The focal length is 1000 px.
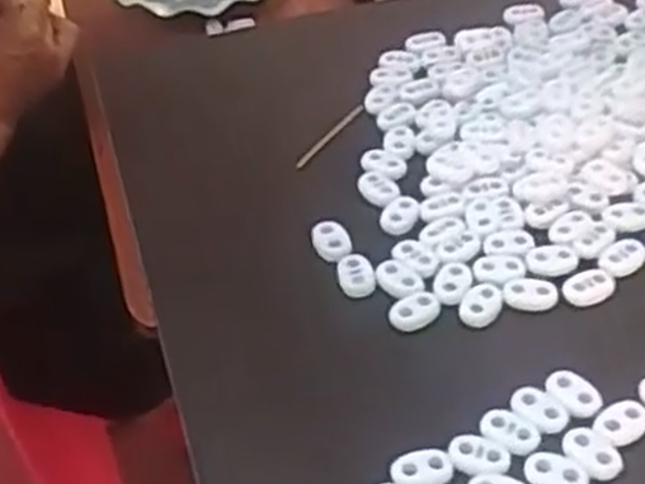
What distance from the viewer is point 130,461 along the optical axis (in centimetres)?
113.9

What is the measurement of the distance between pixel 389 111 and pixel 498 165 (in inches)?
2.83

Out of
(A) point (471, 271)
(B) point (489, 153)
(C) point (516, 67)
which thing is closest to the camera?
(A) point (471, 271)

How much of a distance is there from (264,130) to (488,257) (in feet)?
1.56

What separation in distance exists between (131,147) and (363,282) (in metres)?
0.58

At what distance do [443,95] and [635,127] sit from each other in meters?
0.10

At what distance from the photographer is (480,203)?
462 mm

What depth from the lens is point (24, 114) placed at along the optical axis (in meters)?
0.89

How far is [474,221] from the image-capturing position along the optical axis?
1.496ft

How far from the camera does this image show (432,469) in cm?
36.2

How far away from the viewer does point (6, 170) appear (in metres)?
0.90

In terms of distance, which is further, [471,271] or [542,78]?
[542,78]

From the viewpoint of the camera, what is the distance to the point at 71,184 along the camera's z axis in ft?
2.93

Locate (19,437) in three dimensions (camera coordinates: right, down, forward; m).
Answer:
(-0.300, 0.194, 0.977)

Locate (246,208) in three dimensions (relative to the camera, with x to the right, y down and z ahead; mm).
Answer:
(-72, -31, 957)

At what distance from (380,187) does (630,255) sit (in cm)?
11.9

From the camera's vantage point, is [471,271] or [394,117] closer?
[471,271]

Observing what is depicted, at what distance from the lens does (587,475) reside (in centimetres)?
36.0

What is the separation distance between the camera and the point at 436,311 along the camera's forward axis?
42.2 centimetres

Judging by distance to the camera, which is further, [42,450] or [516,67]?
[42,450]

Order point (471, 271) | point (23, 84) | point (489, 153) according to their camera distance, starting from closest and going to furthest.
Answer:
point (471, 271)
point (489, 153)
point (23, 84)

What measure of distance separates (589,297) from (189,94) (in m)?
0.54

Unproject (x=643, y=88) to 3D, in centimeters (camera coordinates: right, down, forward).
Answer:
(16.0, -7.6, 50.9)
